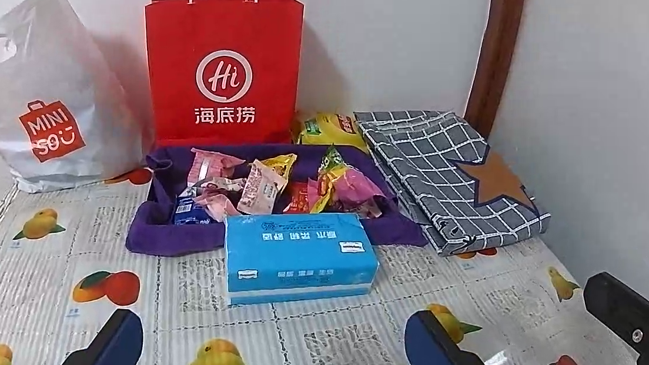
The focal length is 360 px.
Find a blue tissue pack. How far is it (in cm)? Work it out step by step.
Location: (281, 257)
Opposite edges: (226, 260), (375, 255)
Apparent span = sqrt((375 - 226)^2 + (260 - 255)^2) = 149 px
True span ≈ 15.3 cm
Distance from the camera = focal length * true span / apparent span = 360 * 15.3 / 149 = 37.0 cm
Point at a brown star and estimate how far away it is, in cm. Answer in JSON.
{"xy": [493, 177], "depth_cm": 56.1}
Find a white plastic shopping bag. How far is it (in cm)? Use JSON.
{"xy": [49, 103], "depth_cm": 42.5}
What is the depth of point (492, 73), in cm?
65.5
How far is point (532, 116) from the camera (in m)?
0.592
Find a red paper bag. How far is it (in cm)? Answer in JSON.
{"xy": [222, 55], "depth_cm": 49.2}
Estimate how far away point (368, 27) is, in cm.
60.1
